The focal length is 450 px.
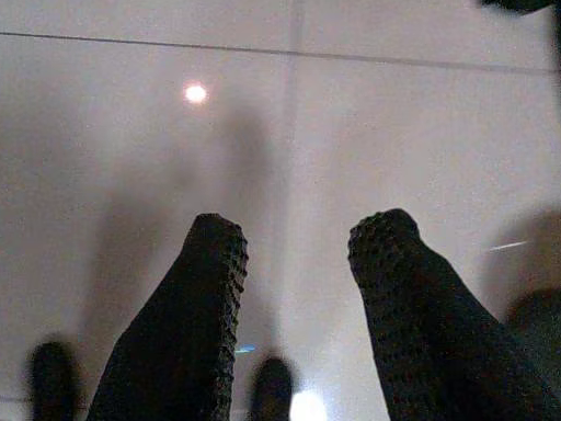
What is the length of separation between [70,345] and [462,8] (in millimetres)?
777

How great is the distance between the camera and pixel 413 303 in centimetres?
7.2

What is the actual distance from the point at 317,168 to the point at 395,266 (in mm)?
580

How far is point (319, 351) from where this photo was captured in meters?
0.608

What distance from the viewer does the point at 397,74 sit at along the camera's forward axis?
2.243ft

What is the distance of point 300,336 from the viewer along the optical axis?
0.612 m

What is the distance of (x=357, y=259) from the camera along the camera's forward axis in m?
0.103

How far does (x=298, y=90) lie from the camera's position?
0.679 m

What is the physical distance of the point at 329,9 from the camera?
0.704 m

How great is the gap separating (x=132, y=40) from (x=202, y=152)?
22.6cm

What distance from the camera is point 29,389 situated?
589mm

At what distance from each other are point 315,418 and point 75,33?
2.243 feet

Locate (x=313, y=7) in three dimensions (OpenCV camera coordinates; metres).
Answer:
(0.053, -0.326, 0.705)

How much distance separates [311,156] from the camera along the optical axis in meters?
0.660

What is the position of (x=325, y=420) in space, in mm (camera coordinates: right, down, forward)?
(59, 275, 594)

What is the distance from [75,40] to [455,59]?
604 millimetres

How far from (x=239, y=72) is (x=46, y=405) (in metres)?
0.535

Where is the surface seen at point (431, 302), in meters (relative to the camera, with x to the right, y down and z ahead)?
(0.023, 0.014, 0.070)
